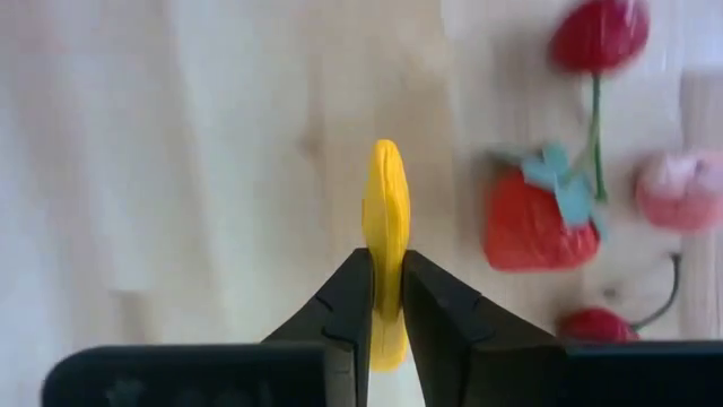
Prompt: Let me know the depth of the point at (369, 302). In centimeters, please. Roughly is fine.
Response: ~8 centimeters.

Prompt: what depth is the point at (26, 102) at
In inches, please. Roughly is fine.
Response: ~5 inches.

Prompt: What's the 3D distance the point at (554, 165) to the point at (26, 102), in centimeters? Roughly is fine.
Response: ~19 centimeters.

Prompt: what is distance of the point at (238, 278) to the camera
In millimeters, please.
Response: ~140 millimeters.

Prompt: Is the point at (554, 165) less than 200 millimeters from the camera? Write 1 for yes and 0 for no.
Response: 1

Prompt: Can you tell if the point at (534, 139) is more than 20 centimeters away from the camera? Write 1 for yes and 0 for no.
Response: 0

